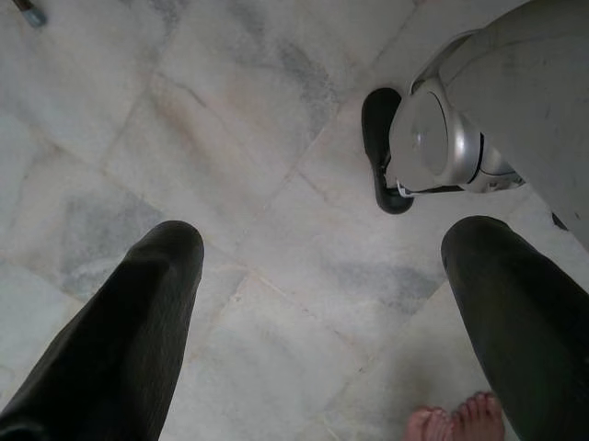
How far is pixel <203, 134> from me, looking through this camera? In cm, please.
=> 59.8 cm
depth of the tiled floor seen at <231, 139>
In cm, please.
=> 59.6 cm
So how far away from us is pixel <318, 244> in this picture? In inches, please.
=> 24.5 in
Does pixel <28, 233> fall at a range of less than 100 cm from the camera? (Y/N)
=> Y
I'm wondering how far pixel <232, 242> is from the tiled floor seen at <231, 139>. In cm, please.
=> 17.2 cm
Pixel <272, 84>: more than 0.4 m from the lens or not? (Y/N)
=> Y
